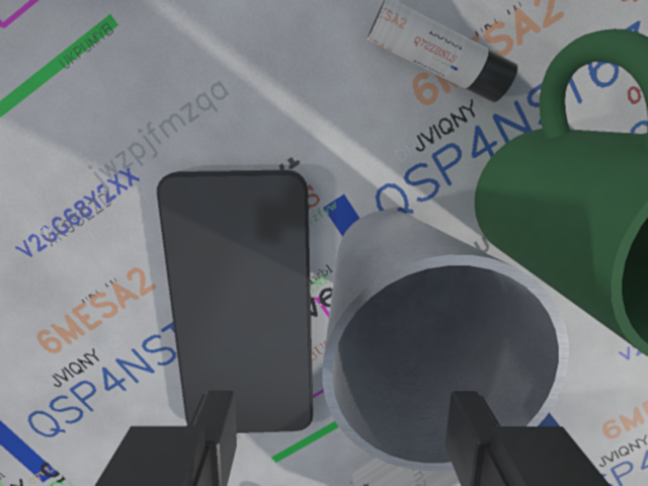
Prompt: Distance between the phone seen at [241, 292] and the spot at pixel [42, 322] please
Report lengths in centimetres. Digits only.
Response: 11.2

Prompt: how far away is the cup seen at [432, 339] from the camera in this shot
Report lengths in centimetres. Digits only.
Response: 18.9

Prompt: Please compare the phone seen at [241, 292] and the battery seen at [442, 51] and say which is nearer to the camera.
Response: battery

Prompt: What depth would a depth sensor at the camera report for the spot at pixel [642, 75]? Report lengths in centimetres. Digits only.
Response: 12.3

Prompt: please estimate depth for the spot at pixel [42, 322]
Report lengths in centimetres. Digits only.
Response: 22.9

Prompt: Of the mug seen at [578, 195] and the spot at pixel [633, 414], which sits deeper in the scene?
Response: spot at pixel [633, 414]

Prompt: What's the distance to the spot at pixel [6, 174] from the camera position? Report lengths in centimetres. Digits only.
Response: 20.6

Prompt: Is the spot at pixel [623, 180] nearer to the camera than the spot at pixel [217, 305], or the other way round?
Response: spot at pixel [623, 180]

